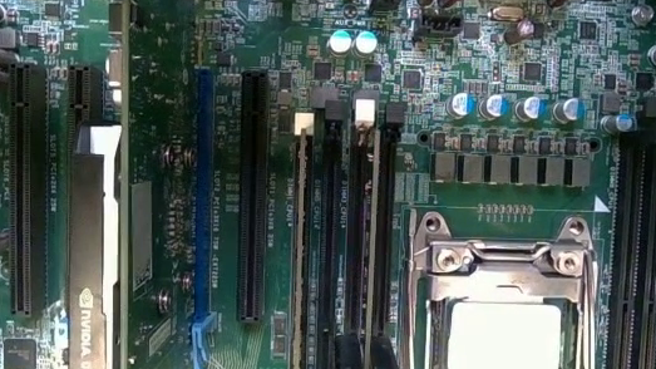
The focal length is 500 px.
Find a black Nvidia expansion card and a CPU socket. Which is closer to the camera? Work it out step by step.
Black Nvidia expansion card: at (92, 283), depth ≈ 11.6 cm
CPU socket: at (503, 306), depth ≈ 18.4 cm
Comparison: 11.6 < 18.4
Closer to the camera: black Nvidia expansion card
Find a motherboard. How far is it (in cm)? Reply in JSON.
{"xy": [527, 55], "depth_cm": 18.6}
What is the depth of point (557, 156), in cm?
18.8
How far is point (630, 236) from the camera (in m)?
0.190
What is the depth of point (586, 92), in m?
0.187
